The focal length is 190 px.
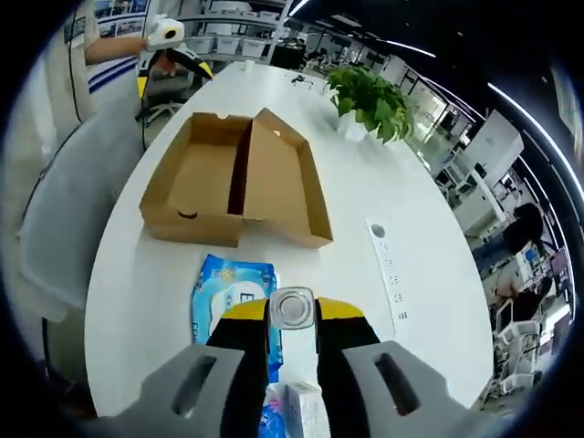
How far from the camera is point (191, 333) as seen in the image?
8.09 inches

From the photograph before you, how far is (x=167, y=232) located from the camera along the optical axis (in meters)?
0.25

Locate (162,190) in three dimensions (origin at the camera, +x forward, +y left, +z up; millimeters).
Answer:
(283, 230, 45)

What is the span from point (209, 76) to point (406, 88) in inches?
279.94

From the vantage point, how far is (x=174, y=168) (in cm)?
33.3

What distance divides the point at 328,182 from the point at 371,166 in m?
0.25

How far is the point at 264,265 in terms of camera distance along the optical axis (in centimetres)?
26.6

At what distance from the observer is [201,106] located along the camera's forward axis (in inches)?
22.32

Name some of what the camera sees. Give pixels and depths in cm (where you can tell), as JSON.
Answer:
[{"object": "box", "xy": [233, 178], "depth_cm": 39.6}, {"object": "wipes pack", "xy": [228, 297], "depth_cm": 22.4}, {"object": "small white carton", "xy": [306, 406]}, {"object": "socket strip", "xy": [388, 260], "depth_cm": 39.0}, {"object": "grey chair", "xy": [73, 201]}]

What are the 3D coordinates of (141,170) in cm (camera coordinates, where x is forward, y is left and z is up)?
(33.5, 34.9, 10.5)

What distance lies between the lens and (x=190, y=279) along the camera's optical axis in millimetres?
252

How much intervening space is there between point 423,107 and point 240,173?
6.83m

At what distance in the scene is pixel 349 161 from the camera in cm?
58.6

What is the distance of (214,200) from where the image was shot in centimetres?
34.9

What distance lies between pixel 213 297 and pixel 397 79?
7.41 meters

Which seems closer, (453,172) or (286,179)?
(286,179)

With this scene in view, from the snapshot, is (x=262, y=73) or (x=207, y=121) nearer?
(x=207, y=121)

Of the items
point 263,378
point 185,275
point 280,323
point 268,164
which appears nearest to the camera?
point 263,378
